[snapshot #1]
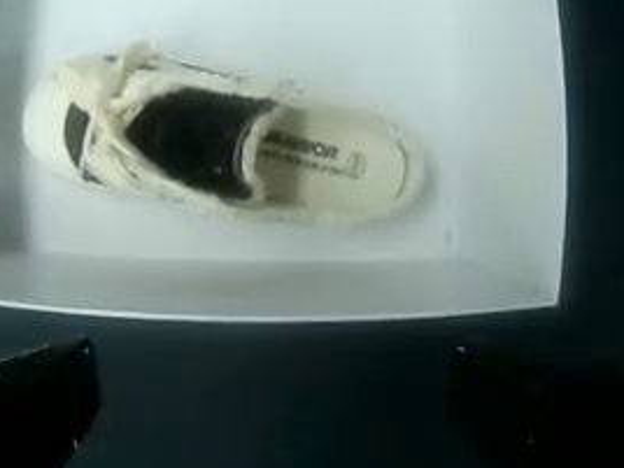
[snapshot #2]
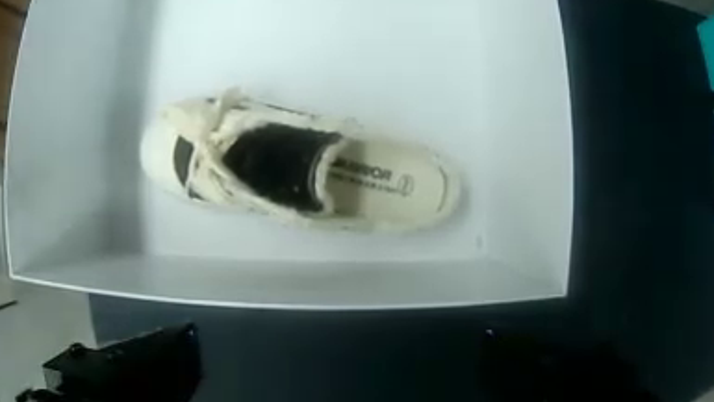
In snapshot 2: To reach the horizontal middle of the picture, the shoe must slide right.
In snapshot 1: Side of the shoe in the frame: left.
